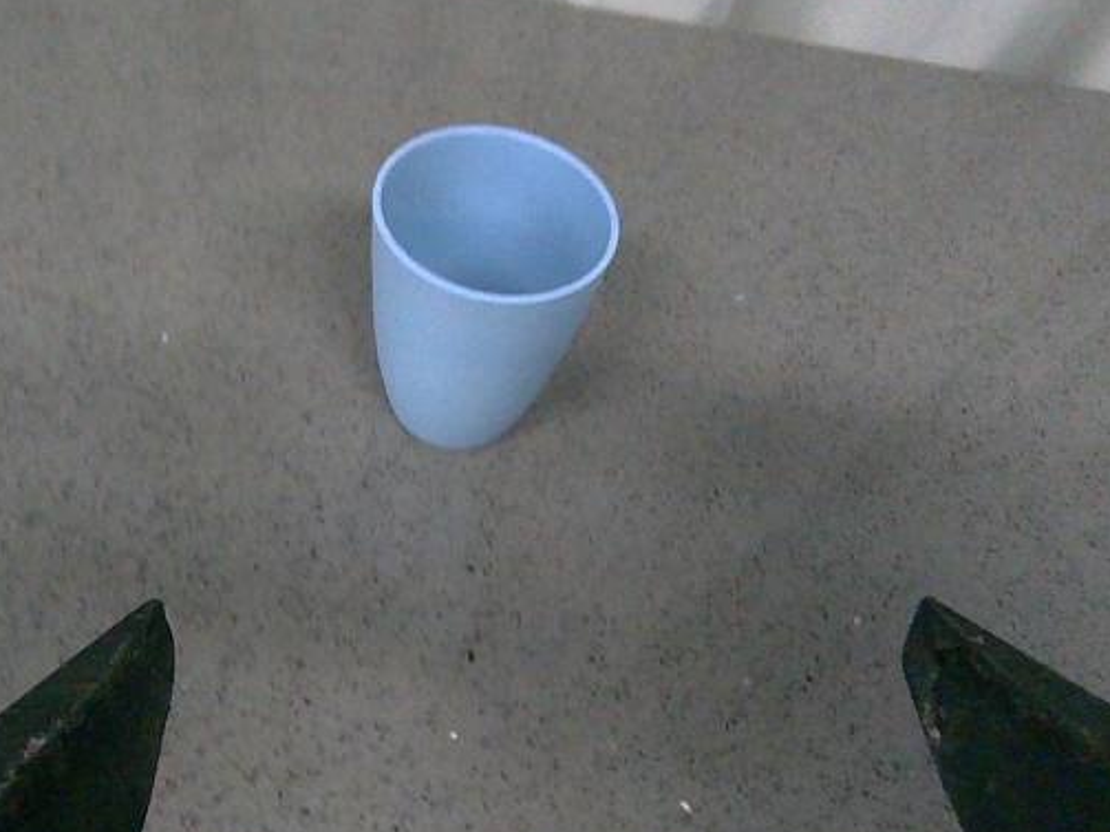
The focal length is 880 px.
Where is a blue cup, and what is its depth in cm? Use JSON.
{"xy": [495, 224], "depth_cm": 32.8}
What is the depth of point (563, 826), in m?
0.278
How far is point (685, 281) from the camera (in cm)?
42.1
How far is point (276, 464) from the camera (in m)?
0.338
